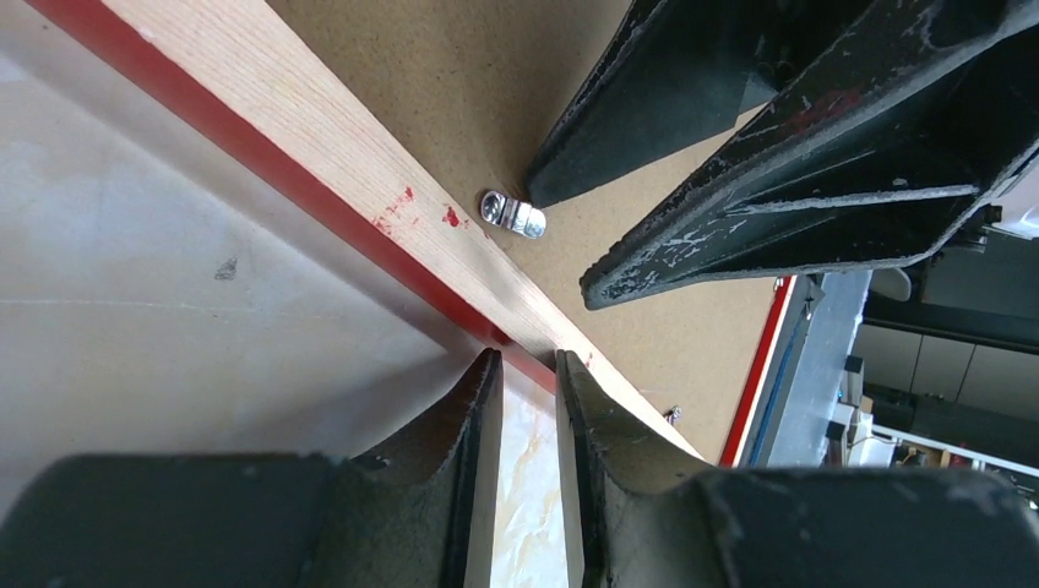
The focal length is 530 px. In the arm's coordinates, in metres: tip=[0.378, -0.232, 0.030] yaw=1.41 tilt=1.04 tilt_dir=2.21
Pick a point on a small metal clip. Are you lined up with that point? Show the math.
Small metal clip: pixel (506, 213)
Where the gripper would land if lowered vertically: (528, 362)
Error right in the image ≈ -0.005 m
Error up in the image ≈ 0.042 m
Image right, in the arm's axes = (cos(yaw), sin(yaw)) = (cos(1.41), sin(1.41)) = (0.160, 0.987)
Image up, in the arm's axes = (-sin(yaw), cos(yaw)) = (-0.987, 0.160)
Move = error right * image right + error up * image up = -0.005 * (0.160, 0.987) + 0.042 * (-0.987, 0.160) = (-0.042, 0.002) m
New position = tip + move = (0.378, -0.232) + (-0.042, 0.002) = (0.336, -0.230) m
Distance to move = sqrt((-0.042)^2 + 0.002^2) = 0.042 m
Lined up (within 0.02 m)? 0.042 >= 0.02, so no
